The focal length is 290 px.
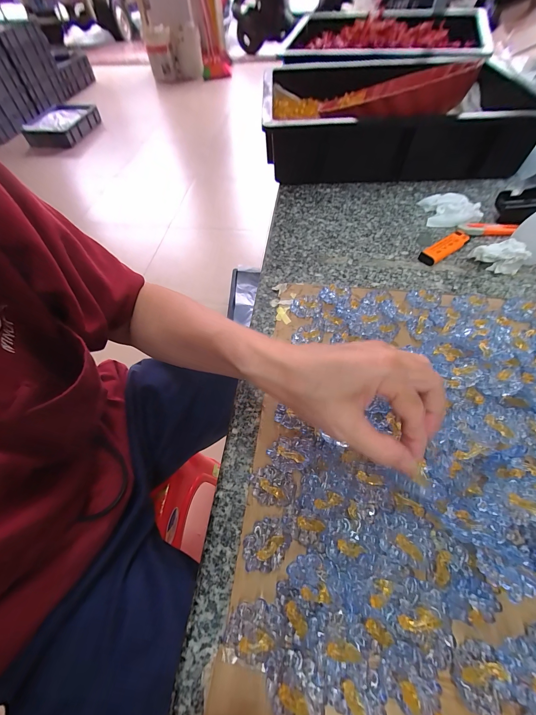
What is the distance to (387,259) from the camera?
0.41 meters

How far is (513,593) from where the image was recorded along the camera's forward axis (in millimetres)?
174

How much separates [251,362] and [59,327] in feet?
0.52

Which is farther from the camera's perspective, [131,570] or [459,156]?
[459,156]

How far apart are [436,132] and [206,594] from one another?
0.61 meters

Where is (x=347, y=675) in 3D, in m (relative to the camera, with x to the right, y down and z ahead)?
(0.047, 0.187, 0.162)

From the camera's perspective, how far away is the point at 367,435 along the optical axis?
18.3 cm

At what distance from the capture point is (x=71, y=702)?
0.755 ft

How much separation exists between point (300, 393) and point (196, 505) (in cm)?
49.4

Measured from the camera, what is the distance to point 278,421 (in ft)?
0.88

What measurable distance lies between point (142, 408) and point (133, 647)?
253 millimetres

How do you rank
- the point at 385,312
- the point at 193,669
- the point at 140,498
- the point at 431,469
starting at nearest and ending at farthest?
the point at 193,669 < the point at 431,469 < the point at 385,312 < the point at 140,498

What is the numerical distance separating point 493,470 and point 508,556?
5.7cm

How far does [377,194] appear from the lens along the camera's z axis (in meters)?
0.51

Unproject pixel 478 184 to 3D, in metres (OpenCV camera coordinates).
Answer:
(0.356, -0.291, 0.509)

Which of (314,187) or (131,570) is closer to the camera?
(131,570)

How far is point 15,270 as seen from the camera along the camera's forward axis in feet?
0.62

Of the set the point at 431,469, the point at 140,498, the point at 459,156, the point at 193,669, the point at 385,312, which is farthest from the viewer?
the point at 459,156

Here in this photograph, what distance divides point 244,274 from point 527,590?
1.32m

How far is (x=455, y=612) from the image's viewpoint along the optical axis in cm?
18.1

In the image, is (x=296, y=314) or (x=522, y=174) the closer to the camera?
(x=296, y=314)

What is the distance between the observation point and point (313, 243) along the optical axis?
0.43 m

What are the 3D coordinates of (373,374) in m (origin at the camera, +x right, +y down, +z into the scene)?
(0.065, 0.011, 0.178)
